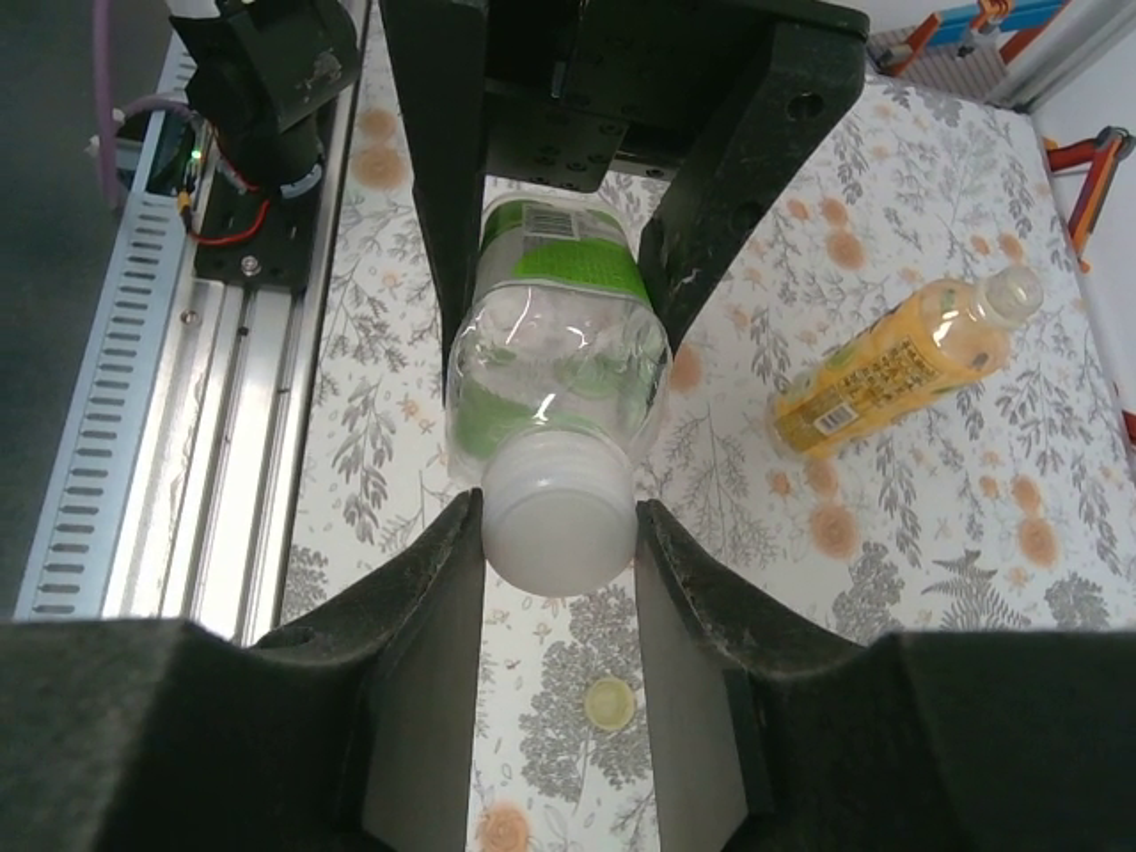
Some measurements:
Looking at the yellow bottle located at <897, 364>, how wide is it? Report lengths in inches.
2.3 inches

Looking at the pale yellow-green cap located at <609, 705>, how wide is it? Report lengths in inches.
1.3 inches

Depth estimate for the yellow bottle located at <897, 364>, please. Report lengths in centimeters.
40.5 centimeters

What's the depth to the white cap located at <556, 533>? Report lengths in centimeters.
13.8 centimeters

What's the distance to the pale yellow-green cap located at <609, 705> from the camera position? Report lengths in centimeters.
43.4 centimeters

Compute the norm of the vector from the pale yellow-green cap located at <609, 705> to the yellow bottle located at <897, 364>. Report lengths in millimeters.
269 millimeters

